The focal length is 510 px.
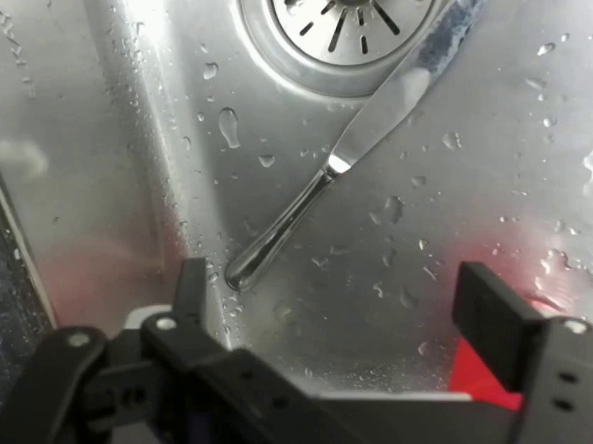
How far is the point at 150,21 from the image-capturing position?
275mm

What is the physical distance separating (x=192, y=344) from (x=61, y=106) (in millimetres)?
174

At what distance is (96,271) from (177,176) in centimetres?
8.1

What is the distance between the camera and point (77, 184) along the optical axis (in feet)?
0.796

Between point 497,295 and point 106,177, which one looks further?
point 106,177

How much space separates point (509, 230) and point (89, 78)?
23.4cm

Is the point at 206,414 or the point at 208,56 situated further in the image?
the point at 208,56

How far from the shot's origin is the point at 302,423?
8.0 cm

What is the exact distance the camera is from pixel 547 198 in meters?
0.273

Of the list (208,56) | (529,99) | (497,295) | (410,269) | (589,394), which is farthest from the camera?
(410,269)

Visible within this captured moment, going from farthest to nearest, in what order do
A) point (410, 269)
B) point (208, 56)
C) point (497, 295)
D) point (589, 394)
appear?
point (410, 269)
point (208, 56)
point (497, 295)
point (589, 394)

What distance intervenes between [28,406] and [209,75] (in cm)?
23.3

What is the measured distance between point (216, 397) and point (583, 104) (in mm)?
234

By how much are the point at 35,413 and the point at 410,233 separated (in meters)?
0.244

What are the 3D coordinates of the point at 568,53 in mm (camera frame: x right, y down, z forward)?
(122, -76, 245)

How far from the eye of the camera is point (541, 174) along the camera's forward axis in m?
0.269

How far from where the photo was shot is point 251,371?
0.093 meters

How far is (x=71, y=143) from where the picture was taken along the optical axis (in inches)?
9.43

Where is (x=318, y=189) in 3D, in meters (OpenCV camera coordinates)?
(0.012, -0.019, 0.303)

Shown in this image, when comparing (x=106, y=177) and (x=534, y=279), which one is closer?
(x=106, y=177)

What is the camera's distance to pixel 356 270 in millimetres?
319

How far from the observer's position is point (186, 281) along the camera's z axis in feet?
0.456

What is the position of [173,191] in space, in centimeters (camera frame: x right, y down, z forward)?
(-7.6, -1.9, 30.9)
